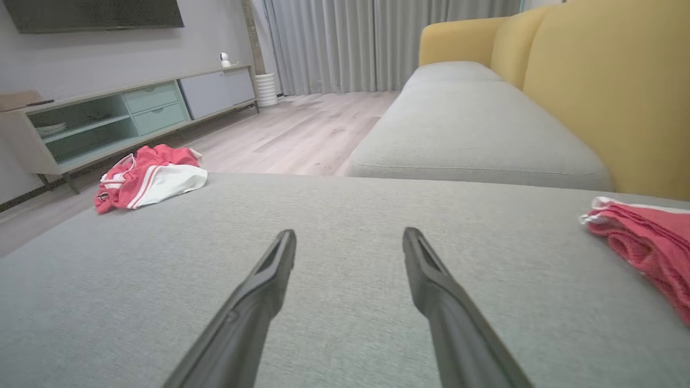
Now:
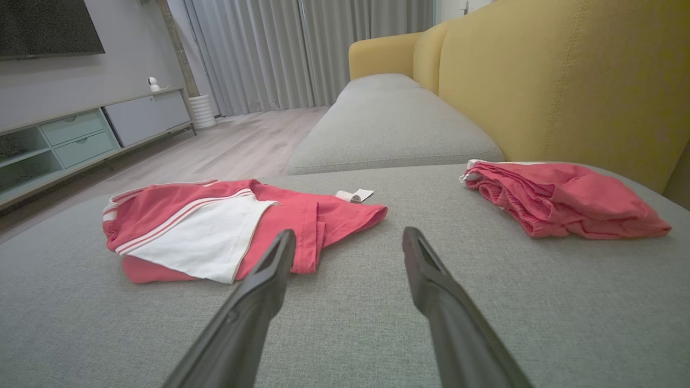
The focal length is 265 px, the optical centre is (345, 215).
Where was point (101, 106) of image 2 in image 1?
[177, 79]
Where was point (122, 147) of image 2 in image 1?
[192, 120]
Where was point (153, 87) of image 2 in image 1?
[224, 63]
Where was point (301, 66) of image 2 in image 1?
[367, 48]
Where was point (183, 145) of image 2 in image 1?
[246, 122]
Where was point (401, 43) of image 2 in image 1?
[480, 28]
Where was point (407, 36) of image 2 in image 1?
[489, 20]
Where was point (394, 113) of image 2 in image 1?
[475, 111]
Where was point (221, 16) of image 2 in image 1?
out of view
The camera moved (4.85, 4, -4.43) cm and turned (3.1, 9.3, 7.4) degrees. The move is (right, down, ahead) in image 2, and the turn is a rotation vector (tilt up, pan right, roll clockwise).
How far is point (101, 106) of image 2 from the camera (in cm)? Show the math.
In image 1: (177, 79)
Lens distortion: too large to triangulate
Depth ≈ 187.3 cm
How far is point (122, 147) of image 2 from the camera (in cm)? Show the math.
In image 1: (192, 120)
Lens distortion: small
Without the rotation = (192, 120) rotated by (-3.1, -9.3, -7.4) degrees = (120, 151)
Disparity in y = 151 − 147 = 4 px, too small to triangulate
Depth ≈ 203.9 cm
